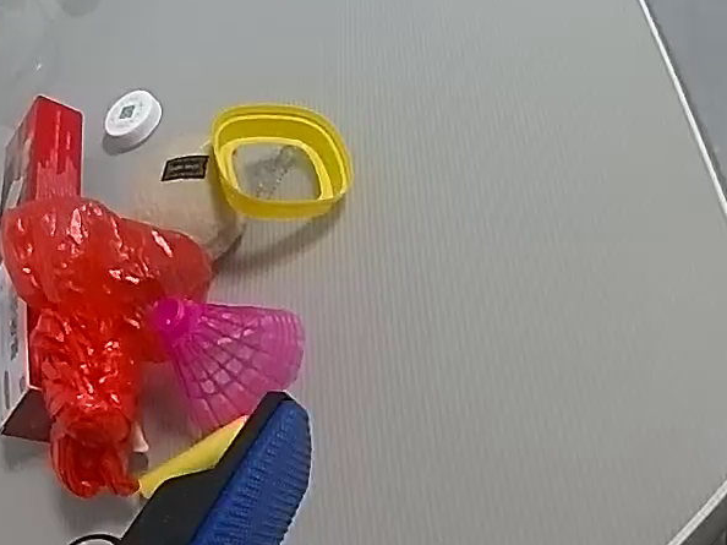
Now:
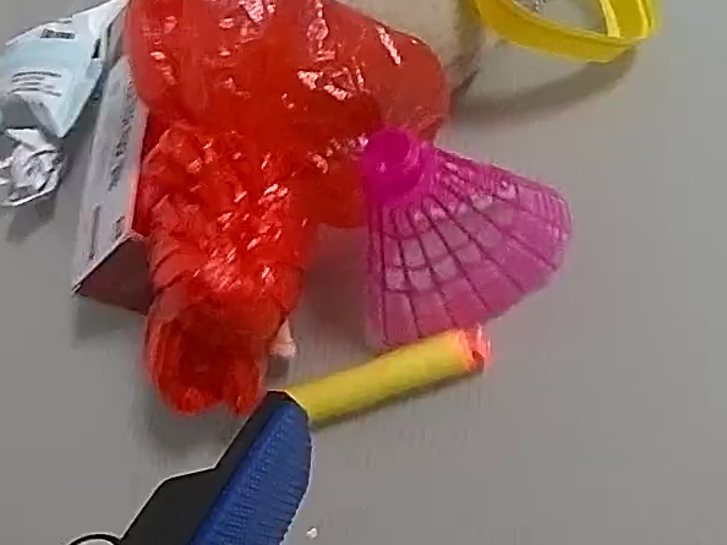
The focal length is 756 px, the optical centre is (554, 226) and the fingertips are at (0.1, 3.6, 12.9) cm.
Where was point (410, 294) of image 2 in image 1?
[205, 397]
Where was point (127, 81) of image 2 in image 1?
[9, 283]
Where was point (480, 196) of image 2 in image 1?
[237, 329]
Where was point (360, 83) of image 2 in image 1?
[146, 271]
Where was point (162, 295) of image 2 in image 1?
[55, 422]
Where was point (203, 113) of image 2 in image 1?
[59, 303]
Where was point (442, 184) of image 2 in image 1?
[207, 326]
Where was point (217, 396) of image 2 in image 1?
[100, 482]
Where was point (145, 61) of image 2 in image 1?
[17, 274]
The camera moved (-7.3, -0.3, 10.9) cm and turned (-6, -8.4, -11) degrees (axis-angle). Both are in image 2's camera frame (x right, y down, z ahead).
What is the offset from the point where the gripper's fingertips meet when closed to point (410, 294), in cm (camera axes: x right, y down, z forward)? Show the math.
In image 1: (205, 397)
Lens distortion: too large to triangulate
Depth by eye ≈ 21.3 cm
Right of the camera = (x - centre x) · depth / focal length = (410 - 554) · 21.3 / 756 = -4.1 cm
Down from the camera = (y - centre y) · depth / focal length = (294 - 226) · 21.3 / 756 = 1.9 cm
From the fingertips = (right, down, depth) - fingertips = (-4.1, 1.9, 21.3) - (0.1, 3.6, 12.9) = (-4.2, -1.7, 8.4) cm
Between the fingers? no
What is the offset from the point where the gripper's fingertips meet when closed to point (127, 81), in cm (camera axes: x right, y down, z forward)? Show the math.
In image 1: (9, 283)
Lens distortion: too large to triangulate
Depth by eye ≈ 25.6 cm
Right of the camera ≈ -16.6 cm
Down from the camera ≈ -5.6 cm
From the fingertips = (right, down, depth) - fingertips = (-16.6, -5.6, 25.6) - (0.1, 3.6, 12.9) = (-16.7, -9.2, 12.7) cm
Between the fingers? no
